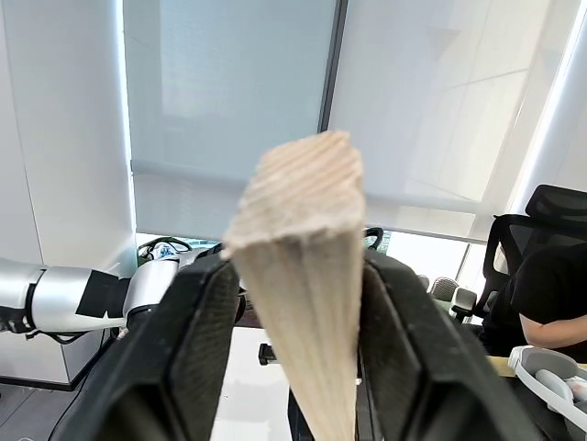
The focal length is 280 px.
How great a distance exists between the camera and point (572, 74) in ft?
3.896

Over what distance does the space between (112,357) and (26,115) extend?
124.4cm

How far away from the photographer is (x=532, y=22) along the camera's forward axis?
130.8 centimetres

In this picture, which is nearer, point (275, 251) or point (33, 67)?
point (275, 251)

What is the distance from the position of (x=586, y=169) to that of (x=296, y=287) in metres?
1.763

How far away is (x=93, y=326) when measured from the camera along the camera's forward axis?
1.089ft

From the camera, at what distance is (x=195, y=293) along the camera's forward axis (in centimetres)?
6.8

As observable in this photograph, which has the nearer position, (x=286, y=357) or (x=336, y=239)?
(x=336, y=239)

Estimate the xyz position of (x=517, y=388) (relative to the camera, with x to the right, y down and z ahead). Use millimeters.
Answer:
(511, 342, 629)

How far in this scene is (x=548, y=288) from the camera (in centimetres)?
94.7

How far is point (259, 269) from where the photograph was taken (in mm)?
64

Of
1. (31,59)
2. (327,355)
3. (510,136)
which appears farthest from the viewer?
(510,136)

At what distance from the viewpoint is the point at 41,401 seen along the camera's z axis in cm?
110.7

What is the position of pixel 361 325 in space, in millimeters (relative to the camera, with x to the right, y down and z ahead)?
(21, 26, 83)

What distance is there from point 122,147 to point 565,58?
84.37 inches

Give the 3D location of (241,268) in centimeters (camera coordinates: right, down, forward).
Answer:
(-1.2, 0.7, 6.5)

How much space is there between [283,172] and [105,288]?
1.157 ft

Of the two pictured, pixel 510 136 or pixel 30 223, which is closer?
pixel 30 223

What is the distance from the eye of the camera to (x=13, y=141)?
854 mm

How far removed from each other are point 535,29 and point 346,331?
1.987m

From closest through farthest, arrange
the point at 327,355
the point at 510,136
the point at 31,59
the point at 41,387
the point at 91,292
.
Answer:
the point at 327,355
the point at 91,292
the point at 31,59
the point at 41,387
the point at 510,136

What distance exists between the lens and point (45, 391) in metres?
1.151

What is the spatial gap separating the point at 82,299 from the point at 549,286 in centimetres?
128.6
